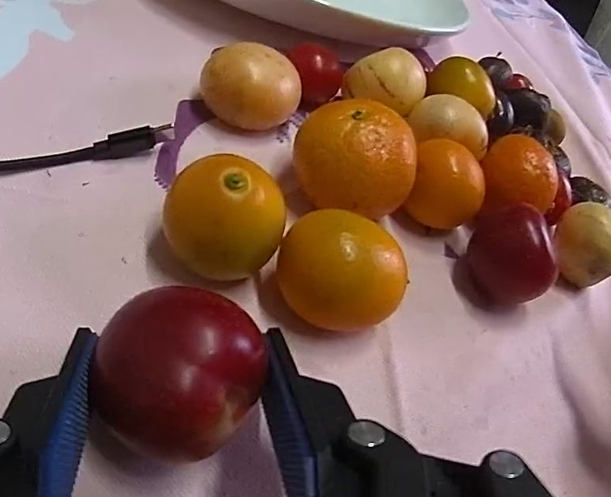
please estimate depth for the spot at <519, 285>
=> That's 17.4 cm.
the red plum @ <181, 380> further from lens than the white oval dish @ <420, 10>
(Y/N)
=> N.
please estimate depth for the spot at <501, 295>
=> The depth is 18.0 cm.
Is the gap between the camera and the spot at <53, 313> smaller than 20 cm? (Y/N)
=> Y.
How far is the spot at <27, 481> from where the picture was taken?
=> Estimated at 6.1 cm.
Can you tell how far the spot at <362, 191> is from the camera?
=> Looks like 16.6 cm.
